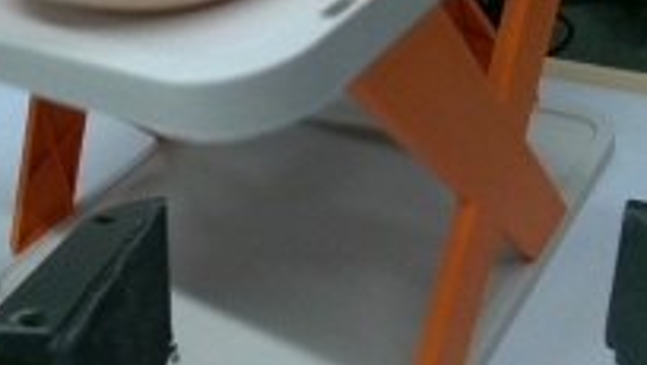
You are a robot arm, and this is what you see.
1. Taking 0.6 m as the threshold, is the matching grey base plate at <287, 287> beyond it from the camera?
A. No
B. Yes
A
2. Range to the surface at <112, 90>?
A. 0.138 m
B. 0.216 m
A
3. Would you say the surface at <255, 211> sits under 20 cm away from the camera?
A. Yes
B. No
B
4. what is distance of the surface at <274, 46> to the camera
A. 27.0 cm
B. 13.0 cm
B
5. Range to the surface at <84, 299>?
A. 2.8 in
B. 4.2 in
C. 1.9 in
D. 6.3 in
A
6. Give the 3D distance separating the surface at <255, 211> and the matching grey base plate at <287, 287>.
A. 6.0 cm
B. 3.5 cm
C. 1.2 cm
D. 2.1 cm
A
